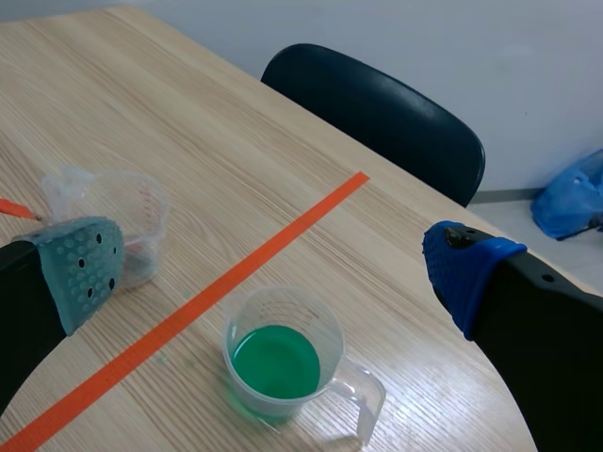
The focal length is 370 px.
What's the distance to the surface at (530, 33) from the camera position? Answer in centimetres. 110.8
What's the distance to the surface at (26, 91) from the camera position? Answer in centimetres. 54.0
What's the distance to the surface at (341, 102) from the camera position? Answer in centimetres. 65.5
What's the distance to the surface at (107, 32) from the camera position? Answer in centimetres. 69.8
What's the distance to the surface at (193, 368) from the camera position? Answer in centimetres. 33.1
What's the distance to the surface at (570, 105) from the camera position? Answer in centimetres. 139.3
